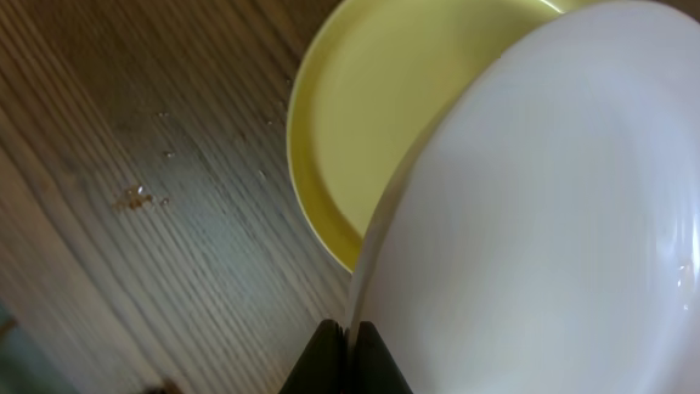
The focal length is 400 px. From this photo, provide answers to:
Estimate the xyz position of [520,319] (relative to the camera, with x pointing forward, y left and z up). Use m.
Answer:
(0.125, -0.054, -0.039)

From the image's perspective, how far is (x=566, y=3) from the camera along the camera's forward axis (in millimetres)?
188

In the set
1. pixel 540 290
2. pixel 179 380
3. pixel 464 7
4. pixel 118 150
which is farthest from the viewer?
pixel 179 380

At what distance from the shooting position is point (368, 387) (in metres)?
0.063

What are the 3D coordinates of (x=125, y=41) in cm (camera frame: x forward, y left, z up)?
(21.6, 12.4, 8.5)

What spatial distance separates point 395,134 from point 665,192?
0.119 meters

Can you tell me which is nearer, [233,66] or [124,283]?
[233,66]

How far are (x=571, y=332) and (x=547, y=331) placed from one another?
0.011 m

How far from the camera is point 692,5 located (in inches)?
7.79

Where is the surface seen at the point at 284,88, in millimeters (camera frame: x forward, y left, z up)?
(218, 36, 60)

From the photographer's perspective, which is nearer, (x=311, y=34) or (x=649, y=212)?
(x=649, y=212)

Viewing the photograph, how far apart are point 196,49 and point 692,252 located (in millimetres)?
243

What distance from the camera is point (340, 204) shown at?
223mm

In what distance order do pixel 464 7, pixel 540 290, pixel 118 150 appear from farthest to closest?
1. pixel 118 150
2. pixel 464 7
3. pixel 540 290

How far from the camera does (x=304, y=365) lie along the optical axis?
7.0cm

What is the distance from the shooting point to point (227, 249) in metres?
0.245

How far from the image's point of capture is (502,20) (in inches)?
7.75

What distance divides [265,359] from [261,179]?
0.124 metres

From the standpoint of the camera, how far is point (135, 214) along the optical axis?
0.793ft

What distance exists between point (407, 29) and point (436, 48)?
18 millimetres

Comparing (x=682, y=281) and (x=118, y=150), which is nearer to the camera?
(x=682, y=281)

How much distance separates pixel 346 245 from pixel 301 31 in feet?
0.389

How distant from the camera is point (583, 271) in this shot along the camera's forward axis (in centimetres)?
13.2
